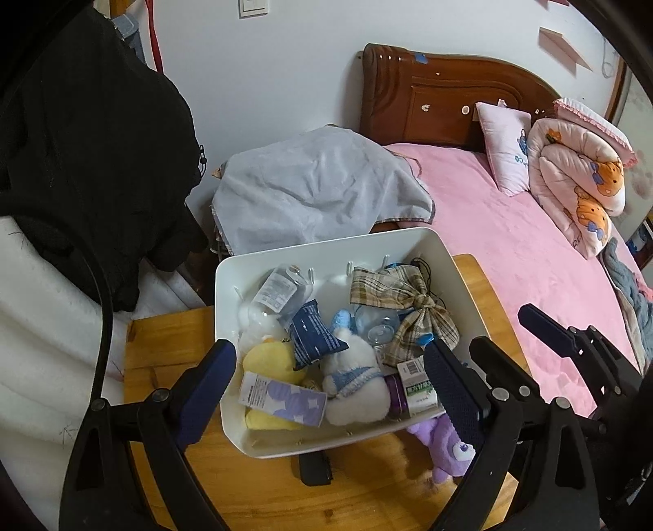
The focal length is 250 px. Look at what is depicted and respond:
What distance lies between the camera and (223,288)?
298 millimetres

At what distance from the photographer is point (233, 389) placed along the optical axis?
24.3 cm

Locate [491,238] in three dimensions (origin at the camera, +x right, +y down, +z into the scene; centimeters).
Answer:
(46.6, -10.0, 57.8)

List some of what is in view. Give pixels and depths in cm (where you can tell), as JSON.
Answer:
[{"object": "black coat", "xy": [89, 163]}, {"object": "white bin", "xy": [229, 281], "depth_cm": 31.1}, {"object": "clear bottle", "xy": [277, 290]}, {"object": "plaid bow", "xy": [422, 304], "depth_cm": 27.9}, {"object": "white plush", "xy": [355, 383], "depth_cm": 23.2}, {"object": "yellow plush", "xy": [271, 359], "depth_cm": 27.1}]

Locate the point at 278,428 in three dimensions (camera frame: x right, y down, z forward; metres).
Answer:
(-0.049, 0.167, 0.234)

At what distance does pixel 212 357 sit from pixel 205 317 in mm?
285

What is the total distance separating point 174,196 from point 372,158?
469 mm

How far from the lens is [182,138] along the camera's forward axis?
1.050ft

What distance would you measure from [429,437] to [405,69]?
881 mm

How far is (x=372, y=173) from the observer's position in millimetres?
575

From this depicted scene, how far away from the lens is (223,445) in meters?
0.246

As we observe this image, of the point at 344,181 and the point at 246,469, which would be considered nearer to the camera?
the point at 246,469

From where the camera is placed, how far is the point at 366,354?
25.9 cm

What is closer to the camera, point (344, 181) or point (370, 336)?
point (370, 336)

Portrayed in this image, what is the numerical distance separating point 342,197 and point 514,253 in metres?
0.498

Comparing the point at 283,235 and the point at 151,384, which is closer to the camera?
the point at 151,384

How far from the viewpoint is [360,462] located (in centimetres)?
24.8

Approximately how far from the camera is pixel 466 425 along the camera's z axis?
0.064 metres
